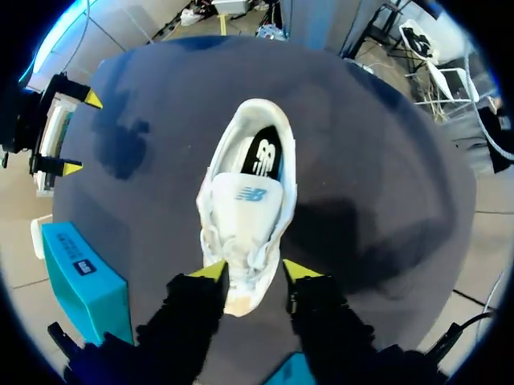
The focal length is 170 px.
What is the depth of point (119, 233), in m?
0.281
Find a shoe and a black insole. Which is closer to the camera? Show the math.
Shoe: pixel (246, 196), depth: about 15.3 cm
Black insole: pixel (263, 158), depth: about 21.4 cm
Depths: 15.3 < 21.4
Answer: shoe
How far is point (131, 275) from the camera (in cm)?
27.7
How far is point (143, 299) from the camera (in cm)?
27.3
